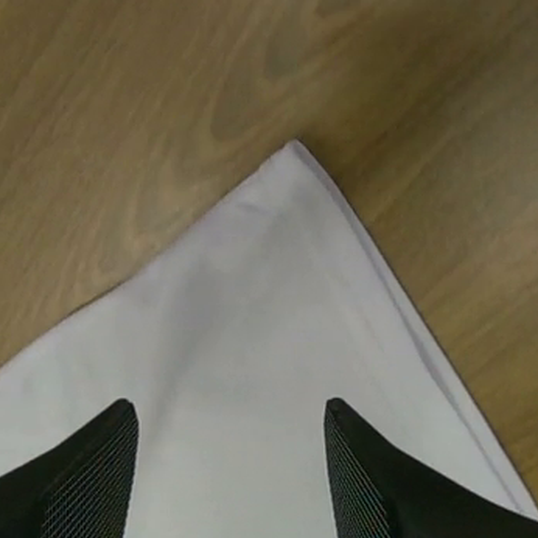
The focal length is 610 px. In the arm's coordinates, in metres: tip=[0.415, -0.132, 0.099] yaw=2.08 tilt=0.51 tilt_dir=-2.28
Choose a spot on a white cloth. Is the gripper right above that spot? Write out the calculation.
White cloth: at (272, 313)
Spot straight below the gripper: (275, 301)
Error right in the image: about 0.000 m
Error up in the image: about -0.004 m
Image right, in the arm's axes = (cos(yaw), sin(yaw)) = (cos(2.08), sin(2.08)) = (-0.487, 0.873)
Image up, in the arm's axes = (-sin(yaw), cos(yaw)) = (-0.873, -0.487)
Move = error right * image right + error up * image up = 0.000 * (-0.487, 0.873) + (-0.004) * (-0.873, -0.487) = (0.003, 0.002) m
New position = tip + move = (0.415, -0.132) + (0.003, 0.002) = (0.418, -0.130) m
Distance to move = sqrt(0.003^2 + 0.002^2) = 0.004 m
Lined up (within 0.02 m)? 0.004 < 0.02, so yes
